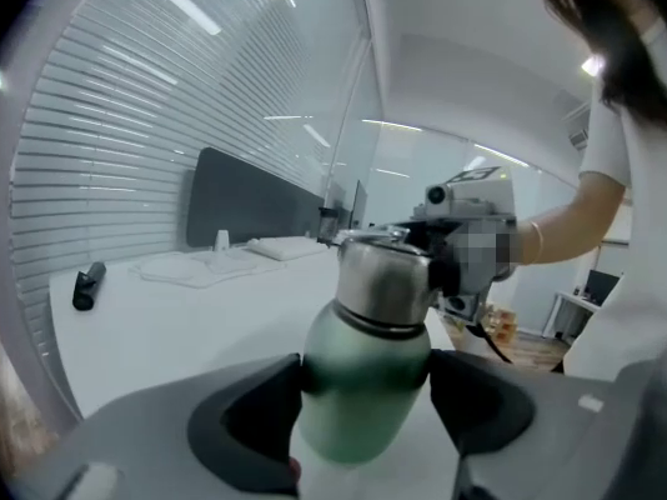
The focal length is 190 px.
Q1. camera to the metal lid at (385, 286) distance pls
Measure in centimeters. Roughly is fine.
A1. 7 centimeters

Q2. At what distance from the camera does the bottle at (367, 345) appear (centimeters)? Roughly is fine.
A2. 7 centimeters

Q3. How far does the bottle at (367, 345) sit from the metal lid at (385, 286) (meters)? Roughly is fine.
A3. 0.02 meters

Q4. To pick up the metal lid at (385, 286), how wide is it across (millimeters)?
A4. 34 millimeters

